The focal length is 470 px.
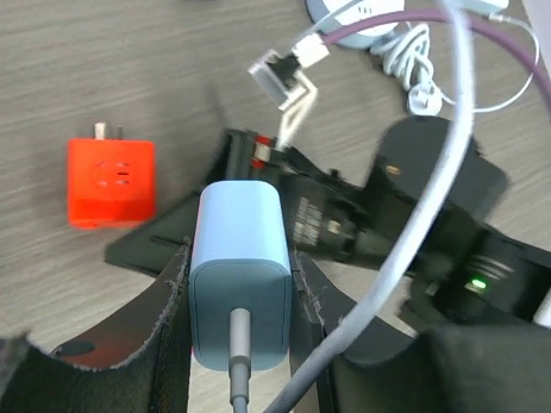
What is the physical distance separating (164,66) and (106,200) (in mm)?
152

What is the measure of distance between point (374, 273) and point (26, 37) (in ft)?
1.240

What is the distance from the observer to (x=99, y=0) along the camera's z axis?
15.52 inches

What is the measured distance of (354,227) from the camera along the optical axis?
302 mm

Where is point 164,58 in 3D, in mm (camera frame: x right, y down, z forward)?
(-99, -132, 411)

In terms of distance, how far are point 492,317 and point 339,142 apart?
24.8 centimetres

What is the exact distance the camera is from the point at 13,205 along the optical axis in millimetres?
349

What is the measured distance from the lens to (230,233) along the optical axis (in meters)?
0.123

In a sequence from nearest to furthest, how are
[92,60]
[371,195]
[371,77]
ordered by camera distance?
[371,195], [92,60], [371,77]

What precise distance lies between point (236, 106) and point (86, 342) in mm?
376

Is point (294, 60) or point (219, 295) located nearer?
point (219, 295)

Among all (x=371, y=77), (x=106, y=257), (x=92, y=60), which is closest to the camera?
(x=106, y=257)

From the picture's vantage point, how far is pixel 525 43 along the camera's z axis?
23.96 inches

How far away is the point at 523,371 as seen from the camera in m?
0.035

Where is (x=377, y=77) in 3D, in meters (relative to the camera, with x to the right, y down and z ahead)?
(0.110, -0.138, 0.504)

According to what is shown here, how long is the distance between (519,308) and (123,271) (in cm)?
28.2

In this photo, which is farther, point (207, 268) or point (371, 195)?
point (371, 195)

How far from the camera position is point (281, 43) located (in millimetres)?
462

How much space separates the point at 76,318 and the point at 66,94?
0.181 metres

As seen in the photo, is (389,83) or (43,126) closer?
(43,126)

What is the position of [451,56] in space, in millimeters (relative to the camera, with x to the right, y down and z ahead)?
(206, -176, 551)

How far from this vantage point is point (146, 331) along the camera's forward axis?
0.271 feet

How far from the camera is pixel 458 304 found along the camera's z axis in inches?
10.94
